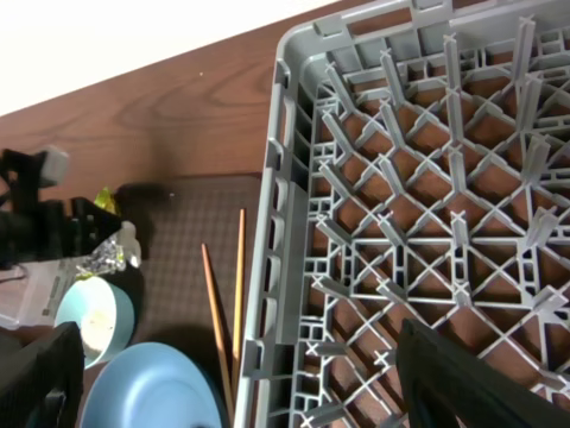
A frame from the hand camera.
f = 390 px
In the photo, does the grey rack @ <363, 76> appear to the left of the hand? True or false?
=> False
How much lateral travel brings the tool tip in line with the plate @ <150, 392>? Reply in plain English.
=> Just about 0.114 m to the left.
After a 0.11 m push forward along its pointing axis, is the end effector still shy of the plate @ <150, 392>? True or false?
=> True
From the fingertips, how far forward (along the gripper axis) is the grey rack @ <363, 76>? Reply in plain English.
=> Roughly 0.398 m.
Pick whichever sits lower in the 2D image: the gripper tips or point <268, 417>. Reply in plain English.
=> Point <268, 417> is lower in the 2D image.
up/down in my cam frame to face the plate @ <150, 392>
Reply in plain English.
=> Down.
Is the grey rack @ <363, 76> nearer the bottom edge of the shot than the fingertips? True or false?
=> False.
